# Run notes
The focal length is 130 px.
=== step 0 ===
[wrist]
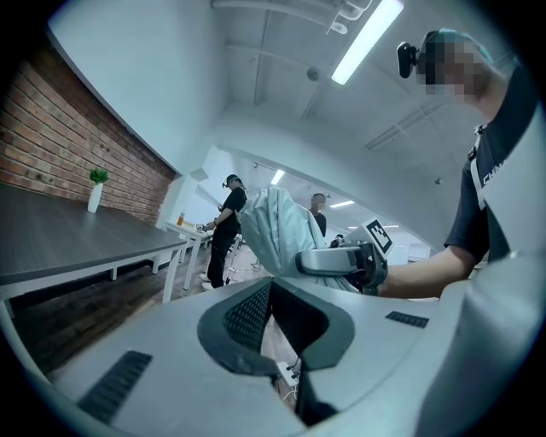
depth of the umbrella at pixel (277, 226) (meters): 0.15
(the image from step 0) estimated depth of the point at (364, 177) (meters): 2.22
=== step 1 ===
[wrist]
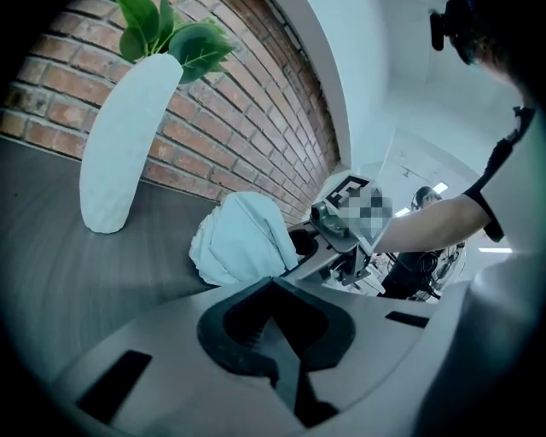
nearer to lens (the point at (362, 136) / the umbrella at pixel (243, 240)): umbrella at pixel (243, 240)
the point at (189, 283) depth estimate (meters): 0.13
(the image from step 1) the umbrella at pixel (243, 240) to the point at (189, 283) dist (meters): 0.08
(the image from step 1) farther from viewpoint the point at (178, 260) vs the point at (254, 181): point at (254, 181)
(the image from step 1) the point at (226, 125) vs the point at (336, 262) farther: point at (226, 125)
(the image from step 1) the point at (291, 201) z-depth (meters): 0.82
